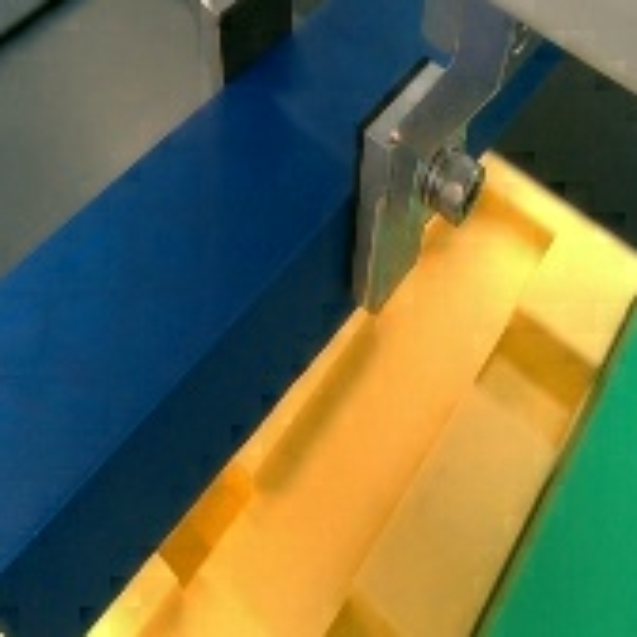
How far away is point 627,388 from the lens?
18.0cm

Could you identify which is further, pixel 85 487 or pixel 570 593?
pixel 570 593

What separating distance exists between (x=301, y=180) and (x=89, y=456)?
0.06 m

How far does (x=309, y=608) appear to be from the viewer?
179 mm

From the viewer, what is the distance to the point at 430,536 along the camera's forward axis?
0.604 ft

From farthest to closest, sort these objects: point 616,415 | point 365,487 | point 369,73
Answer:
1. point 365,487
2. point 616,415
3. point 369,73

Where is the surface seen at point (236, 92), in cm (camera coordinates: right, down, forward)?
(-1.8, -3.7, 13.1)

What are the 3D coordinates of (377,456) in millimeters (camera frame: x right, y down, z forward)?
(20, 35, 202)

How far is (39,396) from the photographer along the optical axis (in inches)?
3.72

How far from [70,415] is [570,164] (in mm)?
286

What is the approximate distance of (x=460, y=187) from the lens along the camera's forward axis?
112 millimetres

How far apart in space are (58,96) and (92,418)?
0.30 m

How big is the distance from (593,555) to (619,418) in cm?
3.5

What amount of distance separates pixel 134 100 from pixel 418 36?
9.84 inches

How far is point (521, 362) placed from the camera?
0.780 feet

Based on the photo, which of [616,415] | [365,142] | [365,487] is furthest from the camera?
[365,487]

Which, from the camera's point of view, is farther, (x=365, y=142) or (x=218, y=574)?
(x=218, y=574)

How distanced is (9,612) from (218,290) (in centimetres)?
5.2

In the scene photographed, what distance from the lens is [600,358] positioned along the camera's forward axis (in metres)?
0.22

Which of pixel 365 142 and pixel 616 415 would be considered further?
pixel 616 415

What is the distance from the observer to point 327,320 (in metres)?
0.13

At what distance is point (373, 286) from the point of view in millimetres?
130

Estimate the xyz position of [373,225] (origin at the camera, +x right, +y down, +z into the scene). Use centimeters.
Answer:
(1.1, -1.4, 11.8)
